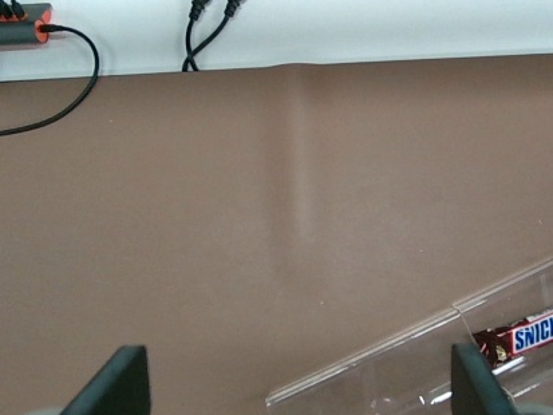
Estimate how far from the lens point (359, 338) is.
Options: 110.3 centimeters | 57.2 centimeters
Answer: 57.2 centimeters
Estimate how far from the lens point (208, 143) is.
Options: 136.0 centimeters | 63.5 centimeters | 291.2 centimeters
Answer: 63.5 centimeters
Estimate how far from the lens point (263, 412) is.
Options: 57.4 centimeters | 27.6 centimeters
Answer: 57.4 centimeters
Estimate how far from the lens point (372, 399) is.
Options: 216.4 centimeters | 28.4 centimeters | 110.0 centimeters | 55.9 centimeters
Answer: 55.9 centimeters
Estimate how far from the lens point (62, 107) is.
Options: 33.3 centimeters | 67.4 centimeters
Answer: 67.4 centimeters
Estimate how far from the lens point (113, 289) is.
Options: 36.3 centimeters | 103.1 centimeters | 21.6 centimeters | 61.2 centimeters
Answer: 61.2 centimeters
